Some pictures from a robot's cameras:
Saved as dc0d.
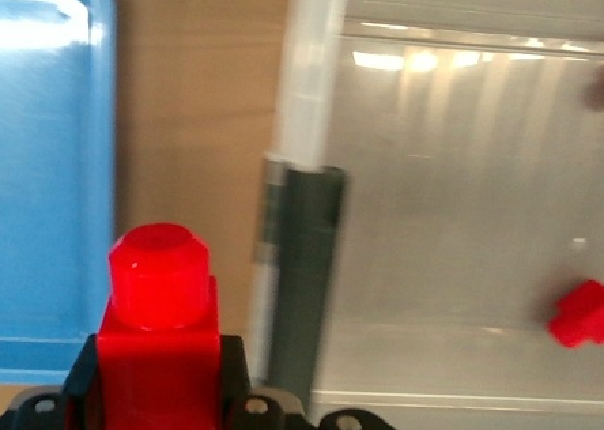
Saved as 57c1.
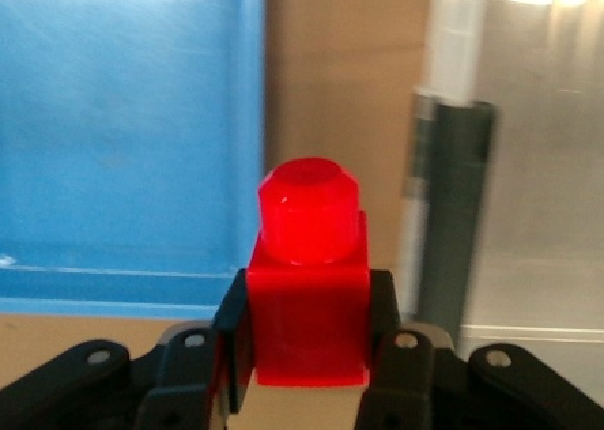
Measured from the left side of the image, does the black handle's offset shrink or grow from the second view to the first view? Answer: shrink
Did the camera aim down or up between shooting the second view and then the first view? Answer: up
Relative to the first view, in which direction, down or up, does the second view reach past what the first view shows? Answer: down
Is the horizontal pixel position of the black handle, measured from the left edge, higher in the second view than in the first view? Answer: yes
